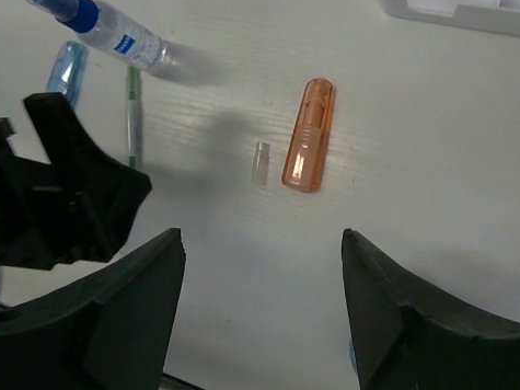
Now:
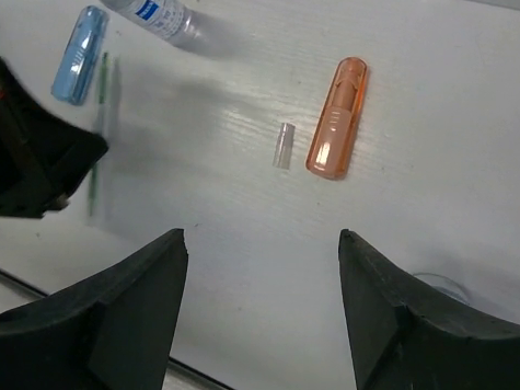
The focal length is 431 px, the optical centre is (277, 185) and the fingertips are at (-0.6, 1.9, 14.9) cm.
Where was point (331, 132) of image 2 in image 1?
[303, 148]
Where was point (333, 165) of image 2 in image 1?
[307, 179]
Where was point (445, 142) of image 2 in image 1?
[408, 152]
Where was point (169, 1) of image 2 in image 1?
[145, 35]
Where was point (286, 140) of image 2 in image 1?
[262, 158]
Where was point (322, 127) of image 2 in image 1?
[295, 144]
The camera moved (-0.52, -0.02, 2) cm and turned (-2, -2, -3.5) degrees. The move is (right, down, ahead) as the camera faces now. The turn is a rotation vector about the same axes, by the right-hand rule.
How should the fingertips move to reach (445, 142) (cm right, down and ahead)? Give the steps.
In image 1: (408, 152)
Lens distortion: small
Corrected for the turn = (408, 152) rotated by (2, 2, 3.5) degrees = (427, 145)
Shift in x = 427 − 445 = -18 px
Pixels from centre = 427 − 277 = 150 px
Depth = (focal length × move right − pixels from centre × move ahead) / shift = (431 × (-0.52) − 150 × 2) / (-18) = (-224.12 − 300) / (-18) = -524.12 / (-18) = 29.1 cm
Right of the camera = (x − centre x) × depth / focal length = (445 − 277) × 29.1 / 431 = 11.3 cm
Down from the camera = (y − centre y) × depth / focal length = (142 − 185) × 29.1 / 431 = -2.9 cm
Offset = (right, down, depth) − fingertips = (11.3, -2.9, 29.1) − (-0.6, 1.9, 14.9) = (11.9, -4.8, 14.2) cm
If I closed now, would that point be between the fingertips? no
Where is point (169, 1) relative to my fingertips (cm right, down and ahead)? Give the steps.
In image 1: (145, 35)
Lens distortion: small
Corrected for the turn = (145, 35) rotated by (2, 2, 3.5) degrees = (170, 12)
Shift in y = 12 − 1 = 11 px
Pixels from centre = 12 − 185 = -173 px
Depth = (focal length × move down − pixels from centre × move ahead) / shift = (431 × (-0.02) − (-173) × 2) / 11 = (-8.62 − (-346)) / 11 = 337.38 / 11 = 30.7 cm
Right of the camera = (x − centre x) × depth / focal length = (169 − 277) × 30.7 / 431 = -7.7 cm
Down from the camera = (y − centre y) × depth / focal length = (1 − 185) × 30.7 / 431 = -13.1 cm
Offset = (right, down, depth) − fingertips = (-7.7, -13.1, 30.7) − (-0.6, 1.9, 14.9) = (-7.1, -15.0, 15.8) cm
If I closed now, would that point be between the fingertips? no
